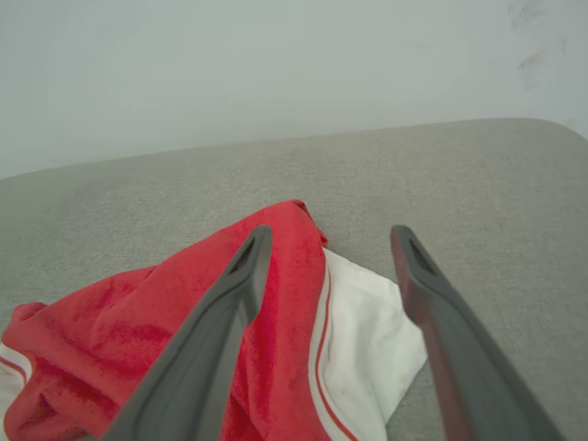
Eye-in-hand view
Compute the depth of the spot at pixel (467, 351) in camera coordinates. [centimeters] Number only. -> 6.1
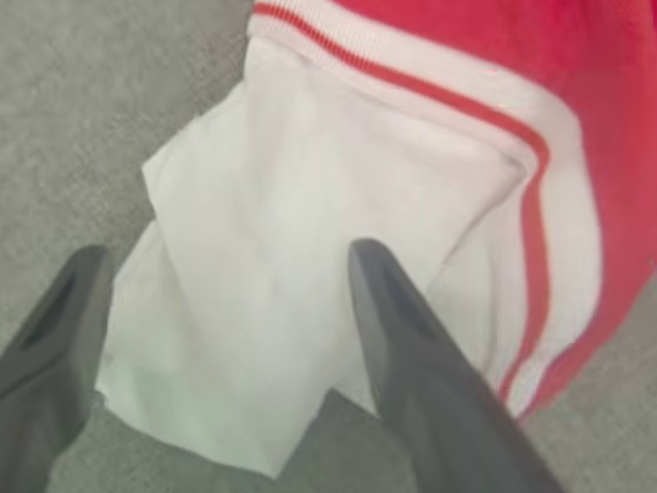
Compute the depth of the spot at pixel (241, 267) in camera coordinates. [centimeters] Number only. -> 12.1
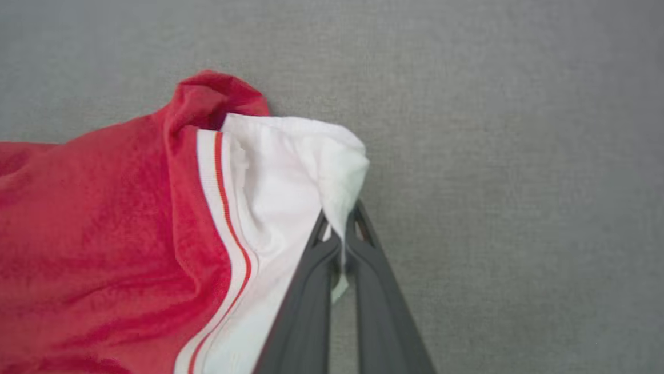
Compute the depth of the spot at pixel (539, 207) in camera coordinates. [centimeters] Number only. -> 19.2
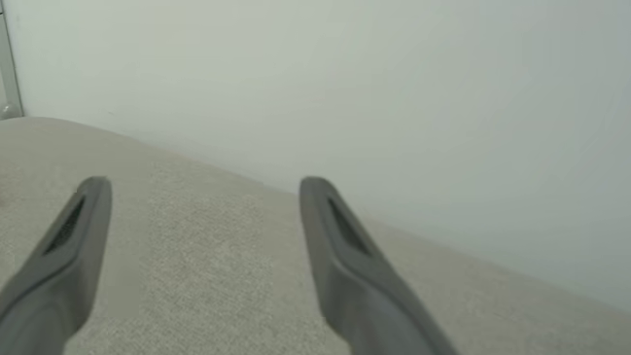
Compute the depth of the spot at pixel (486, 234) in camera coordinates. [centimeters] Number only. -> 63.1
